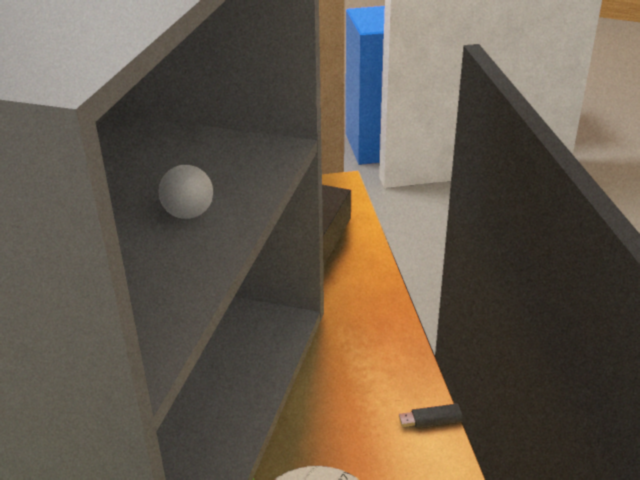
The image puts the USB stick located at <431, 416> at a depth of 28.2 inches.
In this photo, of the spot at pixel <373, 469> and the ball located at <185, 191>, the one closer to the camera is the ball located at <185, 191>.
In this image, the depth of the spot at pixel <114, 274> is roughly 15.2 inches.
The distance between the lens and the spot at pixel <219, 429> is 27.7 inches.
From where the picture was taken, the spot at pixel <632, 259> is about 25.9 inches away.
